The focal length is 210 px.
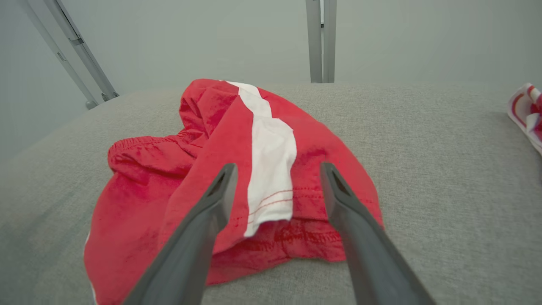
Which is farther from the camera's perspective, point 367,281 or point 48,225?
point 48,225

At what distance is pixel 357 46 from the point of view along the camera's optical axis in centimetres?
57.5

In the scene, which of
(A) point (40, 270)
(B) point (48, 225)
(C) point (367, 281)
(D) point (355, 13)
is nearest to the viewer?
(C) point (367, 281)

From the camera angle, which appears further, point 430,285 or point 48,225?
point 48,225

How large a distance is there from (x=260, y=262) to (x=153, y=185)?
13.8cm

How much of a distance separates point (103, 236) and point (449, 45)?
74.6cm

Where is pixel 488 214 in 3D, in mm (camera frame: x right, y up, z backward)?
(155, -45, -141)

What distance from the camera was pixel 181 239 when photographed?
0.067 m

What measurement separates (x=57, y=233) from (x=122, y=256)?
0.138m

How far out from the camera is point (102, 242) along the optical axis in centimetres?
14.4

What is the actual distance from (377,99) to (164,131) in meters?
0.309

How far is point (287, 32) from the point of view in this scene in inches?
24.39

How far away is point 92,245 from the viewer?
14.3 cm

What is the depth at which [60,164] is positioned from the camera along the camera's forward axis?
300 mm

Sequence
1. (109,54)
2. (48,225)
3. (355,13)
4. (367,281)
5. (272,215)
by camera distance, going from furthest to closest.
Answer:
(109,54), (355,13), (48,225), (272,215), (367,281)

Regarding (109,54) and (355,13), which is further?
(109,54)

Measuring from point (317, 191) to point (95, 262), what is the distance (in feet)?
0.512

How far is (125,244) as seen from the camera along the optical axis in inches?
5.51

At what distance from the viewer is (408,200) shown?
161 millimetres

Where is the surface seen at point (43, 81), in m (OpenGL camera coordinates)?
(-0.894, 0.276, -0.775)

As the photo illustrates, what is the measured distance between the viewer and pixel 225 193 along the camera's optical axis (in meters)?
0.089

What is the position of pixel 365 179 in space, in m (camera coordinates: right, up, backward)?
(0.066, -0.020, -0.146)

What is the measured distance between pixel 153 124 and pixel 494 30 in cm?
75.8
